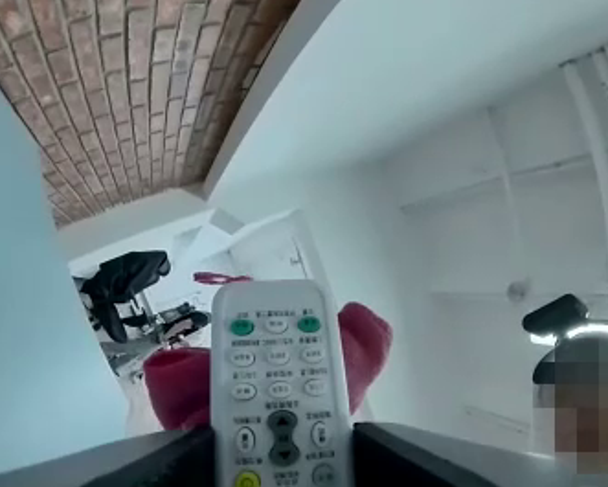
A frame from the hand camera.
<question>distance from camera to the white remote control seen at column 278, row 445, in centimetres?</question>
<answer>Roughly 8.6 cm.</answer>
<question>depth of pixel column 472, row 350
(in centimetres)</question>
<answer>249.0 cm.</answer>
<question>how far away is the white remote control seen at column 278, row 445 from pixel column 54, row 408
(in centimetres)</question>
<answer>I get 40.9 cm.</answer>
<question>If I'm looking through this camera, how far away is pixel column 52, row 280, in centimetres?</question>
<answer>Maybe 45.8 cm.</answer>
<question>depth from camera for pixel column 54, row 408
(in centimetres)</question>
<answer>Close to 25.5 cm.</answer>
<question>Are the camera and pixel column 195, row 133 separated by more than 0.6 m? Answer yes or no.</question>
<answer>Yes</answer>
